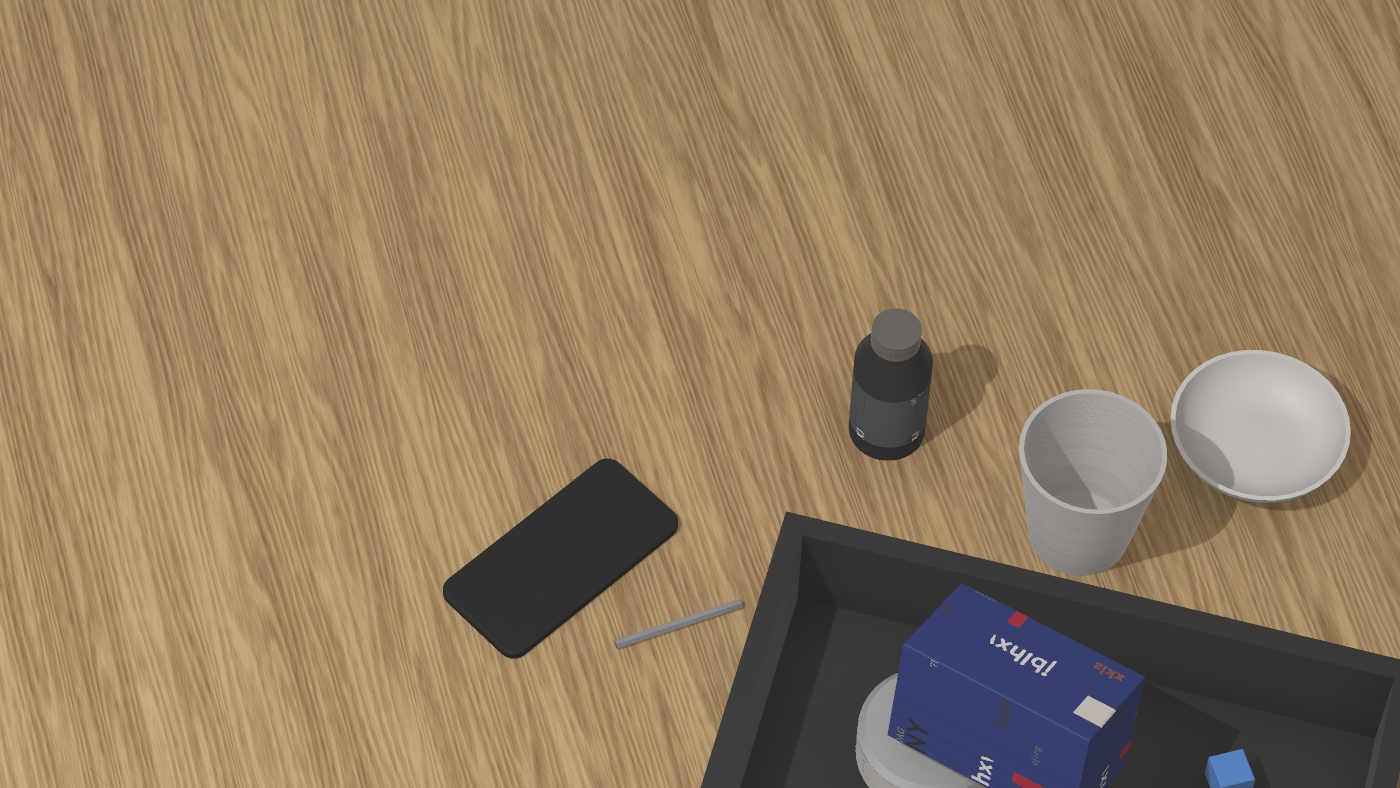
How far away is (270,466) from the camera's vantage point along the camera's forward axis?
97.67 inches

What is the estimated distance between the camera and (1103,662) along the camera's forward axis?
7.465ft

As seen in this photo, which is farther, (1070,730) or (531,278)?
(531,278)

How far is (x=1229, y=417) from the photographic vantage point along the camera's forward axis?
8.226ft

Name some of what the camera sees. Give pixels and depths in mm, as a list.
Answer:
- box (1012,699): 2246 mm

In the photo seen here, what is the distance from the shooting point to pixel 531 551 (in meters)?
2.440

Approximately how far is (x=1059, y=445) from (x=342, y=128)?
1.735 feet

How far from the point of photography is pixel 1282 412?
8.233 feet

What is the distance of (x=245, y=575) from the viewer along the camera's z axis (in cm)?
243.7

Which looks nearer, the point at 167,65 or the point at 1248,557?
the point at 1248,557

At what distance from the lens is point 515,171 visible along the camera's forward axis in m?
2.609

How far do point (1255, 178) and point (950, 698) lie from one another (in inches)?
20.15

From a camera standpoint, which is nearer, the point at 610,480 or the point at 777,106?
the point at 610,480

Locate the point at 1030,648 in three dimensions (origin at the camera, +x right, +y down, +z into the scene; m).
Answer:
(0.187, 0.144, 2.279)

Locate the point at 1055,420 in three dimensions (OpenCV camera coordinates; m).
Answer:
(0.214, 0.016, 2.420)

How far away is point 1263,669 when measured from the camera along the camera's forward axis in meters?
2.355

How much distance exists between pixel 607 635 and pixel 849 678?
148 millimetres

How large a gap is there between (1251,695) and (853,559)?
249 mm
